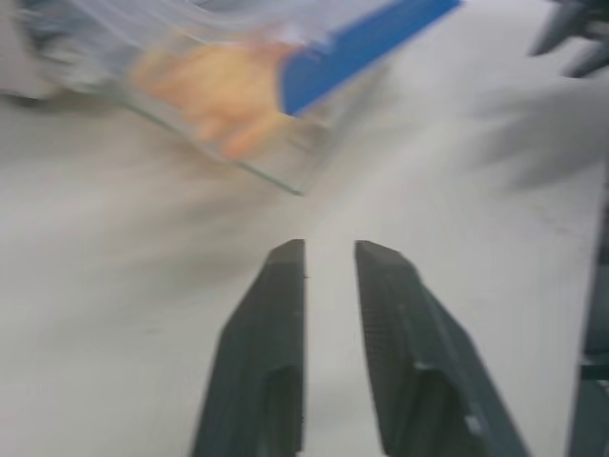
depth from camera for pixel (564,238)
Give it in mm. 210 mm, roughly.
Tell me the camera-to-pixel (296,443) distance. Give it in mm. I'd say 66 mm.
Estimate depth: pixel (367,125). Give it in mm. Depth: 236 mm.
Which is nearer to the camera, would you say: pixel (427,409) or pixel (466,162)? Pixel (427,409), by the look of it.
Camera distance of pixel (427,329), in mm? It's about 65 mm away.
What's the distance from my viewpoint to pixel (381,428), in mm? 71 mm, roughly.
